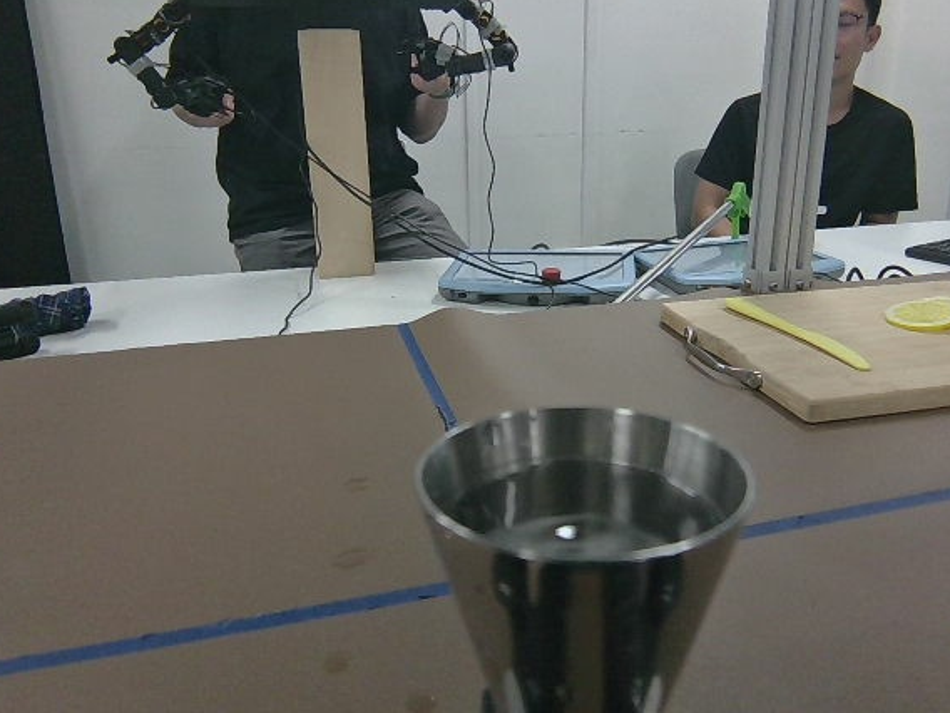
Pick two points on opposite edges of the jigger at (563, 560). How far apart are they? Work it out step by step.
True span ~ 6.6 cm
Edges: (442, 560), (726, 560)
Apparent span = 726 - 442 = 284 px
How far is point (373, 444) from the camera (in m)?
0.503
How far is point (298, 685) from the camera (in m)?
0.307
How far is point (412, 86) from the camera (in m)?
1.654
